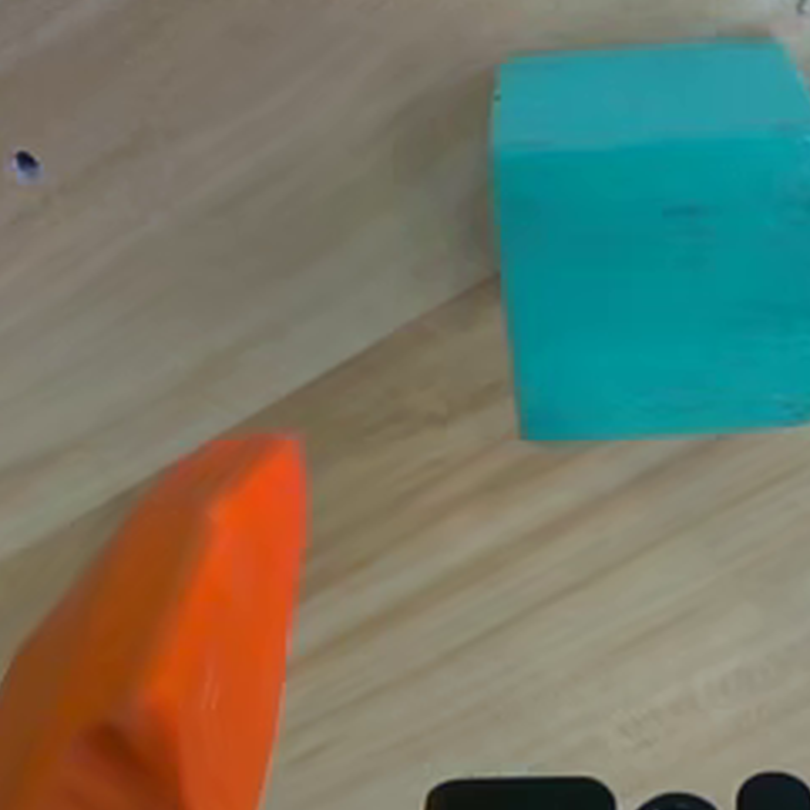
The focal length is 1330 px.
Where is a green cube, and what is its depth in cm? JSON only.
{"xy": [657, 240], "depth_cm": 16.0}
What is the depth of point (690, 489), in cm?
22.8
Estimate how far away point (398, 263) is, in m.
0.205
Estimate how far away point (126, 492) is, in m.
0.225
